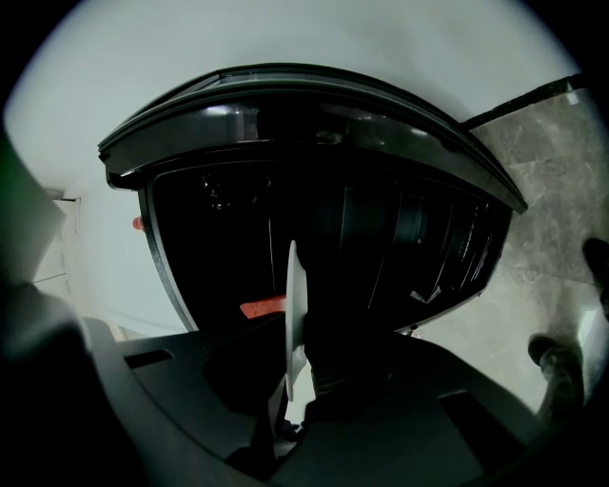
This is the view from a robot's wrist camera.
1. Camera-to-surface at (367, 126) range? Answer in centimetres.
9.6 centimetres
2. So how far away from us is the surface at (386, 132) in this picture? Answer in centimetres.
9.9 centimetres
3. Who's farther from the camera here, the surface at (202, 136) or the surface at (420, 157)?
The surface at (420, 157)
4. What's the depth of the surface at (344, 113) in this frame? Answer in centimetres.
8.8 centimetres
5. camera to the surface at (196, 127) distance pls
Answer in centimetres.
8.2 centimetres
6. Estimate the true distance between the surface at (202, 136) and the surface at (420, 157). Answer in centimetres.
21.4 centimetres
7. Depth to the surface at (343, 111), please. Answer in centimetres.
8.6 centimetres
